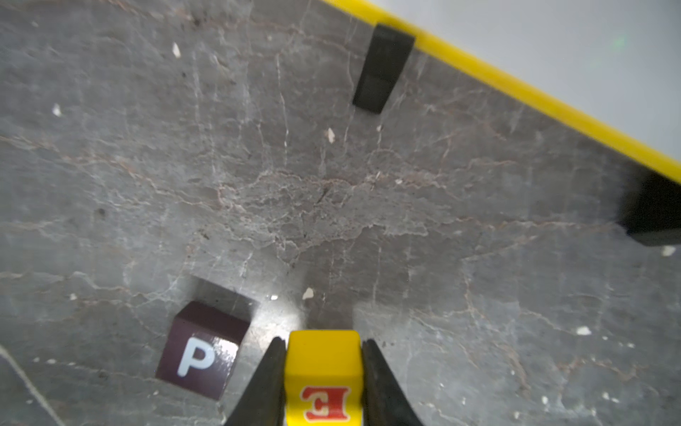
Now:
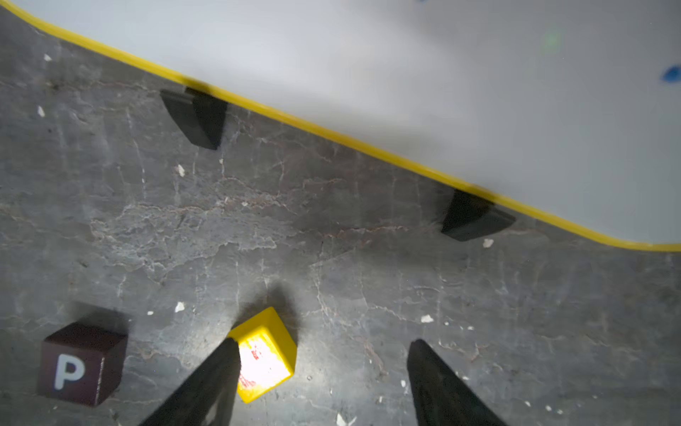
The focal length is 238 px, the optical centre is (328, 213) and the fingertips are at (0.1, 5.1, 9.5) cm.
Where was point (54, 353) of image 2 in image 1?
[184, 335]
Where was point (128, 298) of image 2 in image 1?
[251, 278]
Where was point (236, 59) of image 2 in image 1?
out of view
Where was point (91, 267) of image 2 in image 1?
[214, 240]
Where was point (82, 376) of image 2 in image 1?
[211, 364]
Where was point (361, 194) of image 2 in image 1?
[534, 181]
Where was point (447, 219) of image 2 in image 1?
[629, 219]
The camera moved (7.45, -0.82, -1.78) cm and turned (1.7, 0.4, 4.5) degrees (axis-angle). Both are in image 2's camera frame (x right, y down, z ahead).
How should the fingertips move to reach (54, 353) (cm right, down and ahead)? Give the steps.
Same point in image 1: (184, 335)
Lens distortion: small
Corrected for the turn = (184, 335) rotated by (-1.7, -0.4, -4.5) degrees = (190, 356)
Disparity in x = 190 − 54 = 136 px
Pixels from centre = 190 − 328 = -138 px
Depth = (focal length × move right − pixels from centre × move ahead) / disparity = (238 × 7.45 − (-138) × (-1.78)) / 136 = (1773.1 − 245.64) / 136 = 1527.46 / 136 = 11.2 cm
Right of the camera ≈ -12.9 cm
Down from the camera ≈ 6.2 cm
From the fingertips = (right, down, depth) − fingertips = (-12.9, 6.2, 11.2) − (0.1, 5.1, 9.5) = (-13.0, 1.1, 1.7) cm
Would the fingertips close on that exact spot? no
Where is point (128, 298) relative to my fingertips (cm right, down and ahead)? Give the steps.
Same point in image 1: (251, 278)
Lens distortion: small
Corrected for the turn = (251, 278) rotated by (-1.7, -0.4, -4.5) degrees = (254, 292)
Disparity in x = 254 − 128 = 126 px
Pixels from centre = 254 − 328 = -74 px
Depth = (focal length × move right − pixels from centre × move ahead) / disparity = (238 × 7.45 − (-74) × (-1.78)) / 126 = (1773.1 − 131.72) / 126 = 1641.38 / 126 = 13.0 cm
Right of the camera ≈ -10.9 cm
Down from the camera ≈ 4.3 cm
From the fingertips = (right, down, depth) − fingertips = (-10.9, 4.3, 13.0) − (0.1, 5.1, 9.5) = (-11.0, -0.8, 3.5) cm
Would the fingertips close on that exact spot? no
